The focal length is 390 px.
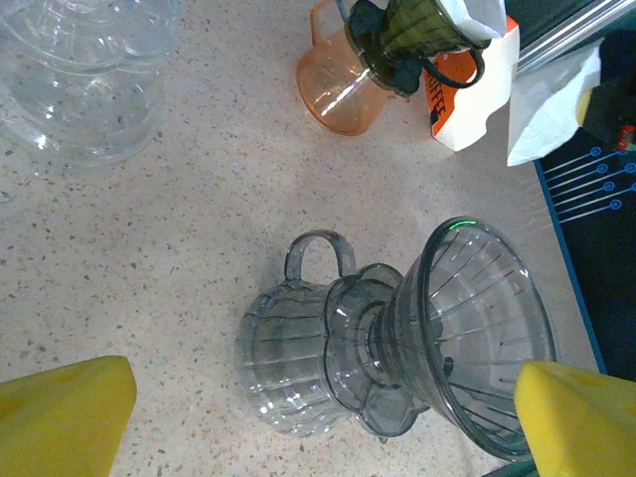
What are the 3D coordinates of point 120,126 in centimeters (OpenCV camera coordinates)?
(-14.1, -8.0, 27.5)

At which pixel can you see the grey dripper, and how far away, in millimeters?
[481,328], 213 millimeters

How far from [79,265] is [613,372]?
2.676ft

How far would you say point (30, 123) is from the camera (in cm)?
24.0

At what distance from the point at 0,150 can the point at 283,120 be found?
0.226 m

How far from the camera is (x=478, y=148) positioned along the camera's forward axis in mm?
627

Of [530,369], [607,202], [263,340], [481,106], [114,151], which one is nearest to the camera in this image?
[530,369]

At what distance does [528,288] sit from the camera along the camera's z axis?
205 mm

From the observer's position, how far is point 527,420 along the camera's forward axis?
0.289ft

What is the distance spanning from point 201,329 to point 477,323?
0.177 metres

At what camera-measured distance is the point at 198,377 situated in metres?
0.254

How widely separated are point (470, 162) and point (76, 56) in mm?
520

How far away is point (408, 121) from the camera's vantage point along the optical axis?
521 millimetres

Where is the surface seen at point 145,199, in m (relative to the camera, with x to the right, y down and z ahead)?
(-0.121, -0.027, 0.271)

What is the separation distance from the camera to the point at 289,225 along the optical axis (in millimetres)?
341

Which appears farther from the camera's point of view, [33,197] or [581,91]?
[581,91]

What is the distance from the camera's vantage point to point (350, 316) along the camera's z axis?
0.691 feet

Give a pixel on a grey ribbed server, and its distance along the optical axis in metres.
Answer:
(287, 358), 0.229 metres
